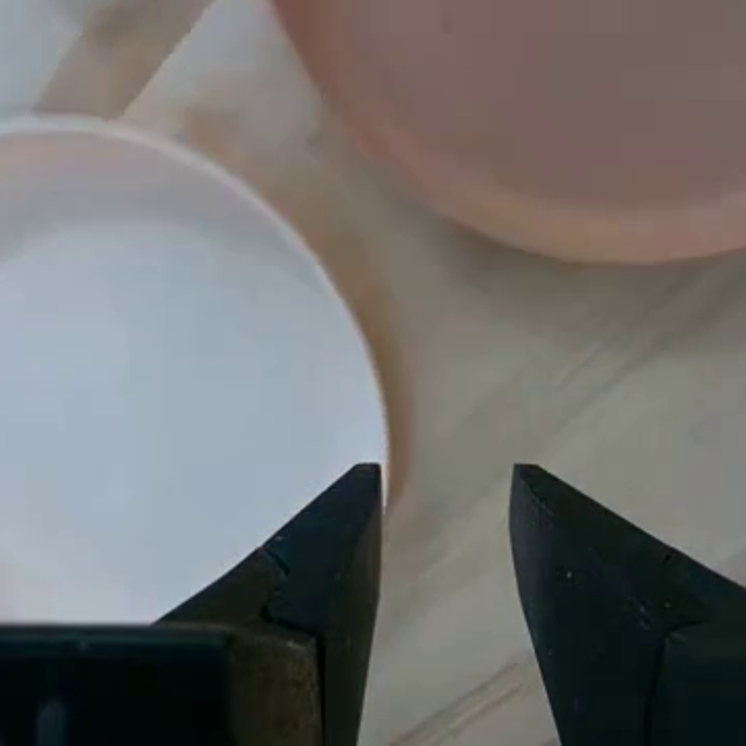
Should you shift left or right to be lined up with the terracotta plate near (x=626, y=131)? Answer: Relative to the end effector, the terracotta plate near (x=626, y=131) falls on the right.
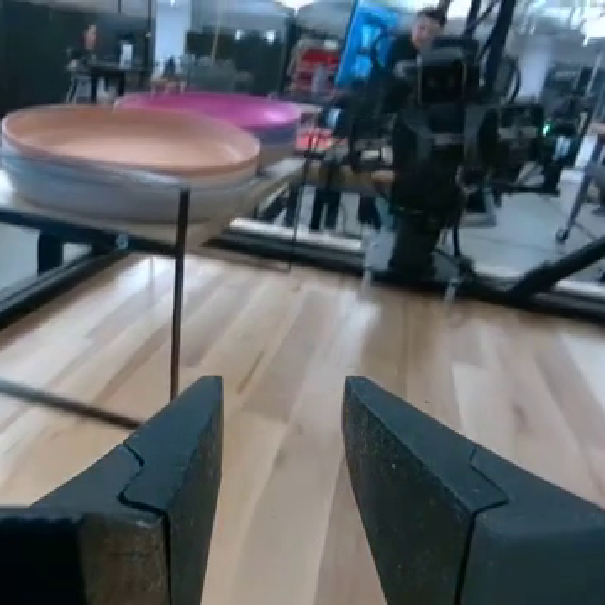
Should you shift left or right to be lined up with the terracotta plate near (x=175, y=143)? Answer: Relative to the end effector, the terracotta plate near (x=175, y=143) falls on the left.
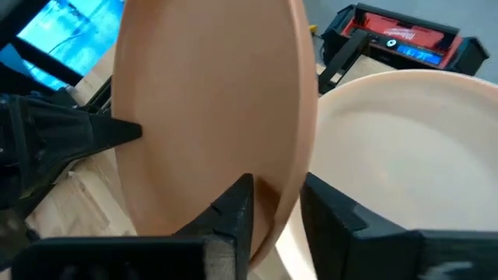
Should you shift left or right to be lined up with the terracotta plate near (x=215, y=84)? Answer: Relative to the end effector, the terracotta plate near (x=215, y=84) falls on the left.
